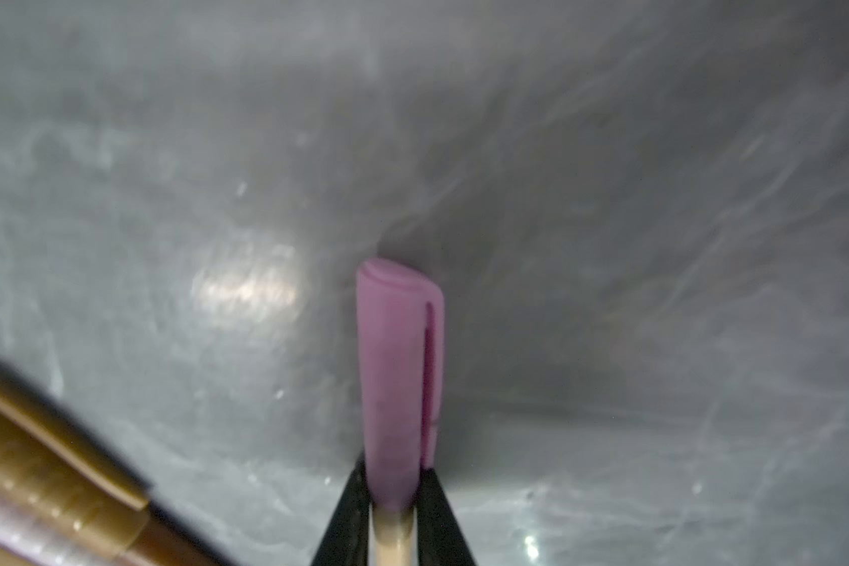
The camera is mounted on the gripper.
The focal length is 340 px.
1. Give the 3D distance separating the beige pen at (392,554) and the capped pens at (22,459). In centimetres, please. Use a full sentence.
The segment joining the beige pen at (392,554) and the capped pens at (22,459) has a length of 9.4 centimetres.
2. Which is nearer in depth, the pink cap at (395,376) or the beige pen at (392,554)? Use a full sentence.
From the camera's viewpoint, the closer of the pink cap at (395,376) and the beige pen at (392,554) is the pink cap.
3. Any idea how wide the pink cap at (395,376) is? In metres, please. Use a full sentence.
Measured across, the pink cap at (395,376) comes to 0.019 metres.
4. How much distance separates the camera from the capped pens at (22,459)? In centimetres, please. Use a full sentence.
The distance from the camera to the capped pens at (22,459) is 8.0 centimetres.
